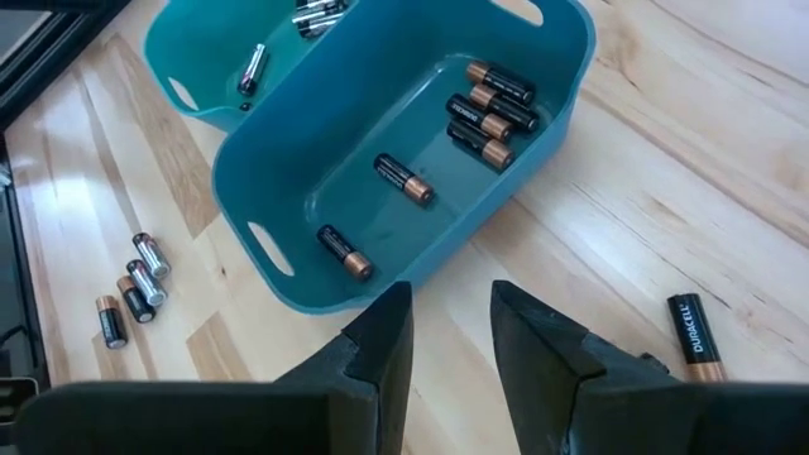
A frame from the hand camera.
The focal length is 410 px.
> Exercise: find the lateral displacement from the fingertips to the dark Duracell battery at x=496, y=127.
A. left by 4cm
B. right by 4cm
B
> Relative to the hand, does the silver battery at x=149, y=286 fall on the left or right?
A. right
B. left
B
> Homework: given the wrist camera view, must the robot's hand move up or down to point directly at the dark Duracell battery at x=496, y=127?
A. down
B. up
B
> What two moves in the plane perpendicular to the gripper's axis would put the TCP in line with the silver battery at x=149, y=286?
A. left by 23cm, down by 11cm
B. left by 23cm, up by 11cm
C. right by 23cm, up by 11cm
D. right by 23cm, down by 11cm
A
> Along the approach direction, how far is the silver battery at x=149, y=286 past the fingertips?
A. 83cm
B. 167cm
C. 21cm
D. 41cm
C
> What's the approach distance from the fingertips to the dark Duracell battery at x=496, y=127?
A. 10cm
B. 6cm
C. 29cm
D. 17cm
D
